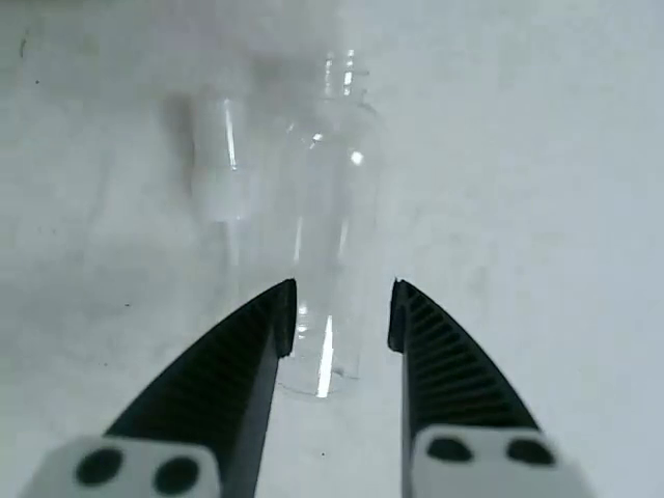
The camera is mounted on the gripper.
Tell which is farther away: the spot at <530, 305> or the spot at <337, 39>. Reply in plain English. -> The spot at <530, 305> is further.
Which is farther away in this picture, the spot at <195, 411> or the spot at <266, 298>? Reply in plain English. -> My answer is the spot at <266, 298>.
What is the distance between the spot at <365, 353> and the spot at <195, 411>, measured point to point? In mm, please. Reply in plain English. -> Approximately 118 millimetres.
Tell me if the spot at <365, 353> is nearer to the camera than 280 millimetres. Answer yes or no. -> yes
What distance is there between the spot at <215, 280> and the spot at <266, 298>? In mm, please. Reply in plain English. -> Looks like 61 millimetres.
How far back from the lens is the spot at <215, 280>? In mm, please. Reply in plain English. -> It's roughly 182 millimetres from the lens.
